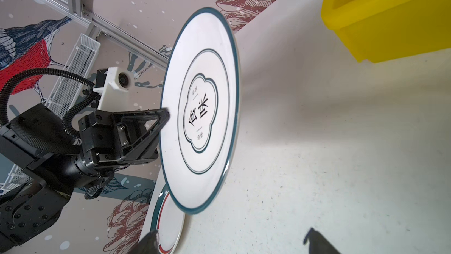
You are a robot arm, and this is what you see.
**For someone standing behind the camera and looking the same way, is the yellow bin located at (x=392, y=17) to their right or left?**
right

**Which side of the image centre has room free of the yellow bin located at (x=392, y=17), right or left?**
left

